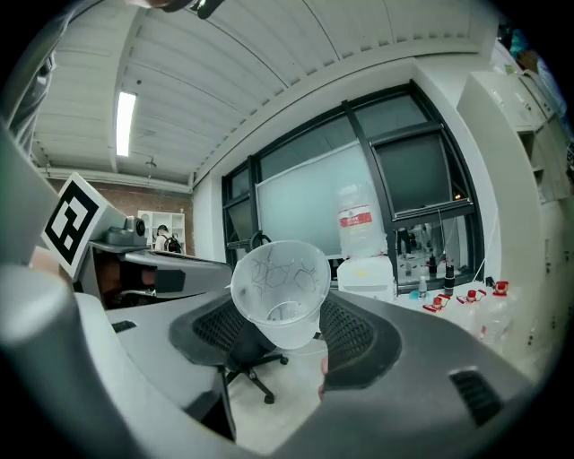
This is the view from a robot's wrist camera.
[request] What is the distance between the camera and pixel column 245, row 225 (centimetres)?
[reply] 231 cm
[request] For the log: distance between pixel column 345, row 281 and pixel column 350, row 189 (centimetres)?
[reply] 53 cm
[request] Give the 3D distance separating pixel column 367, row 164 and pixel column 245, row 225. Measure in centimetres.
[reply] 201 cm
